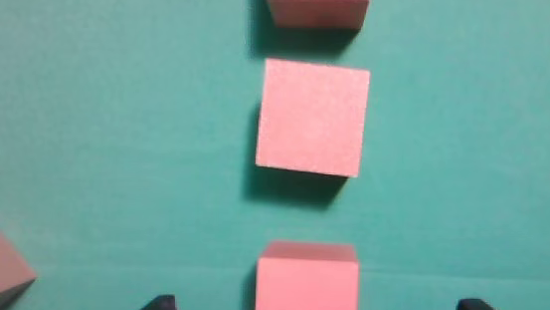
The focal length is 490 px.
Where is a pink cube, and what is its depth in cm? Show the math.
Position in the image: (304, 303)
Endpoints: (255, 300), (357, 305)
Span in the image = sqrt((357 - 255)**2 + (305 - 300)**2) = 102 px
Real span ~ 3.0 cm
Depth = focal length * real span / span in the image = 490 * 3.0 / 102 = 14.4 cm
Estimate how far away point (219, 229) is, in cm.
17.2
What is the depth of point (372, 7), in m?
0.17
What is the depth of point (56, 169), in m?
0.17
